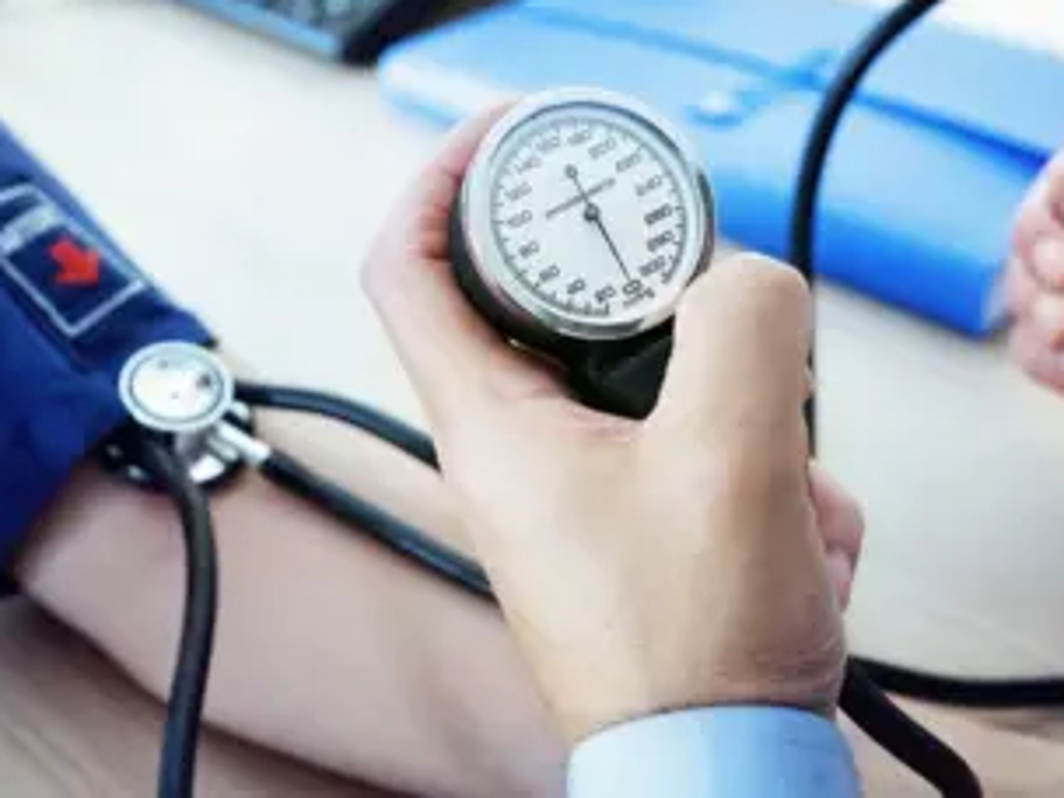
From where the picture was taken, the stethoscope chest piece is about 84.0 cm away.
Given the blue binder and the round pressure dial, the farther one from the lens is the blue binder.
Edge to edge, the stethoscope chest piece spans 4.5 cm.
The estimated distance from the blue binder at (764, 110) to the round pressure dial at (582, 218) is 32.3 cm.
